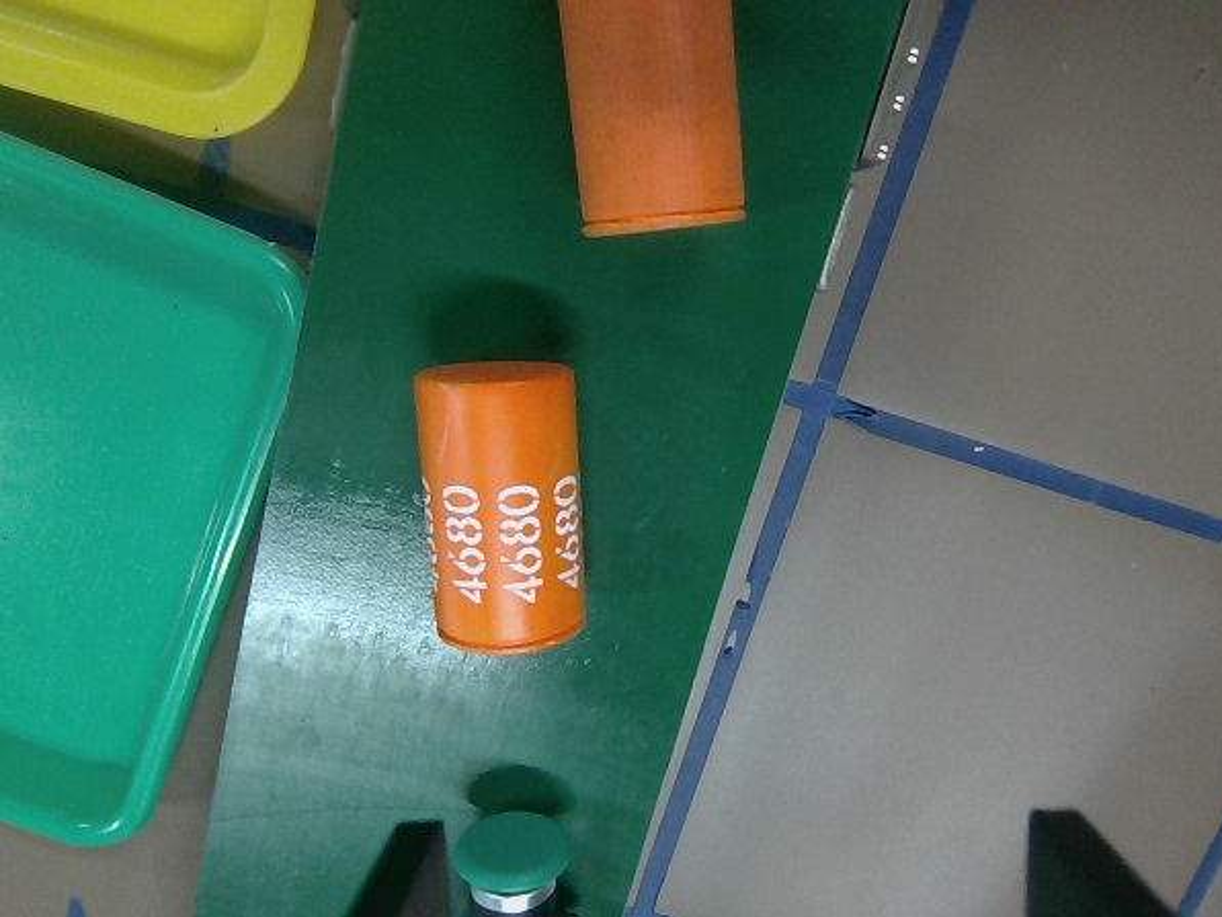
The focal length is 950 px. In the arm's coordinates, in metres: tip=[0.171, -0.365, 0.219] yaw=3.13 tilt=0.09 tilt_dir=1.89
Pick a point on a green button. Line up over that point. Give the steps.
Green button: pixel (513, 852)
Spot straight below the gripper: (682, 575)
Gap right in the image ≈ -0.059 m
Gap up in the image ≈ -0.091 m
Image right, in the arm's axes = (cos(yaw), sin(yaw)) = (cos(3.13), sin(3.13)) = (-1.000, 0.012)
Image up, in the arm's axes = (-sin(yaw), cos(yaw)) = (-0.012, -1.000)
Move = gap right · image right + gap up · image up = -0.059 · (-1.000, 0.012) + (-0.091) · (-0.012, -1.000) = (0.060, 0.090) m
New position = tip + move = (0.171, -0.365) + (0.060, 0.090) = (0.231, -0.275) m
Distance to move = √(0.060² + 0.090²) = 0.108 m
Lined up to begin with (within 0.02 m)? 0.108 ≥ 0.02, so no
